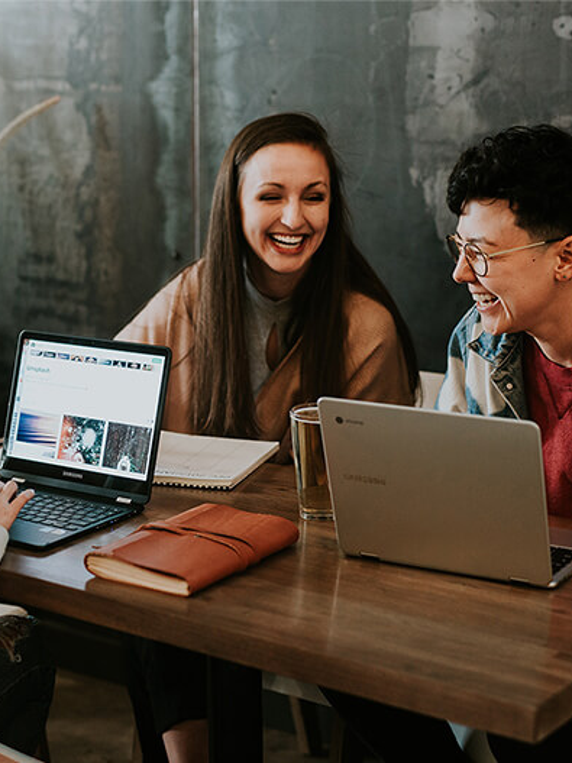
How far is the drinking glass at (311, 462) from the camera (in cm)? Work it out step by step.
Edges: (302, 406), (318, 520)
True size ≈ 17.0 cm
Apparent size = √((318 - 302)² + (520 - 406)²) = 115 px
Focal length ≈ 1220 px
Depth = focal length · true size / apparent size = 1220 · 17.0 / 115 = 180.3 cm
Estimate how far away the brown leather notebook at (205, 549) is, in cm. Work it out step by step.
Edges: (84, 565), (298, 531)
True size ≈ 28.2 cm
Apparent size = √((298 - 84)² + (565 - 531)²) = 217 px
Depth = focal length · true size / apparent size = 1220 · 28.2 / 217 = 158.5 cm
